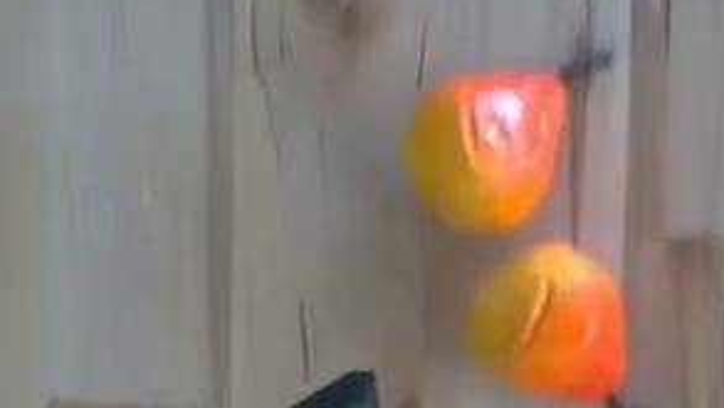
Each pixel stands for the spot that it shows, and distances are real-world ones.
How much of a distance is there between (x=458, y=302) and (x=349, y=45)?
62mm

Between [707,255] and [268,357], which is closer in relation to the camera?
[707,255]

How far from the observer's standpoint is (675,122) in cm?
16.8

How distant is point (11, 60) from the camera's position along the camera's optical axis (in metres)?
0.202

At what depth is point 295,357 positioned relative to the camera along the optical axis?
18.5 centimetres

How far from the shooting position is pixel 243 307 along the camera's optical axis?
18.8cm

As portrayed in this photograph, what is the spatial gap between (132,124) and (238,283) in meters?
0.043

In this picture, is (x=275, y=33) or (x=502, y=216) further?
(x=275, y=33)

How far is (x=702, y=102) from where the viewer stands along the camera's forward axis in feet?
0.548

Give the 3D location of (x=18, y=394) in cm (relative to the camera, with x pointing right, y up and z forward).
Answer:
(-7.8, -4.5, 19.9)

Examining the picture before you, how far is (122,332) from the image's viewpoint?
0.194m

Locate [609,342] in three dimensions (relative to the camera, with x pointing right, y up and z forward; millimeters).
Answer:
(49, -27, 153)

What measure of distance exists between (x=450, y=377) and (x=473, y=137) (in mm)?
57

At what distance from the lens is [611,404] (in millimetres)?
169

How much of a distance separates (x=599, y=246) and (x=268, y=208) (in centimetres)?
7.5

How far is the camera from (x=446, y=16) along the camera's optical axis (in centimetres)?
18.0

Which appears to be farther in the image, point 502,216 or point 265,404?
point 265,404
